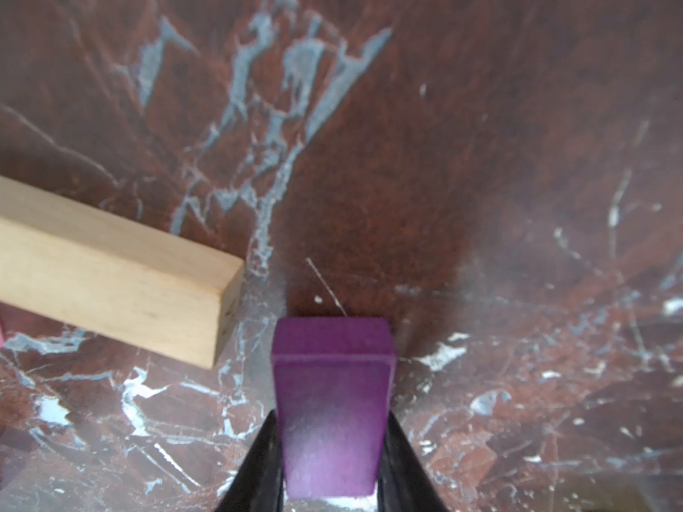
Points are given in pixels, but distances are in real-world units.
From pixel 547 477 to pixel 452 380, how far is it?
57 mm

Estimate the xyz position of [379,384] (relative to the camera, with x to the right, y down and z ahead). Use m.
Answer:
(0.009, 0.028, 0.069)

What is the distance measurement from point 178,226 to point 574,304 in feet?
0.322

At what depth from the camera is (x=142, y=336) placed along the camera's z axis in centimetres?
6.9

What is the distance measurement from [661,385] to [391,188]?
3.50 inches

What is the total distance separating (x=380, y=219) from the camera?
6.5 cm

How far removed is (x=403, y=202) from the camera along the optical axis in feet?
0.207

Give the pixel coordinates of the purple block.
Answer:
(334, 385)

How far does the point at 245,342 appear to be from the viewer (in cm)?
8.7

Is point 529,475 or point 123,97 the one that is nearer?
point 123,97

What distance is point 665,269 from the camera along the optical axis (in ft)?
0.213

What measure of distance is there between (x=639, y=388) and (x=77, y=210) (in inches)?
5.97

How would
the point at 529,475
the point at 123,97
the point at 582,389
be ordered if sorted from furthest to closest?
the point at 529,475 → the point at 582,389 → the point at 123,97

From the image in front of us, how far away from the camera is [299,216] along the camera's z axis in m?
0.067

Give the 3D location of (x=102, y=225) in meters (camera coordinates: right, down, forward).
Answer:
(-0.057, -0.007, 0.066)

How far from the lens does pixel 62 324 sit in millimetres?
91

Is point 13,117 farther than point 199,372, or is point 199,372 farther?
point 199,372

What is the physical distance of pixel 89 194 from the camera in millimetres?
69
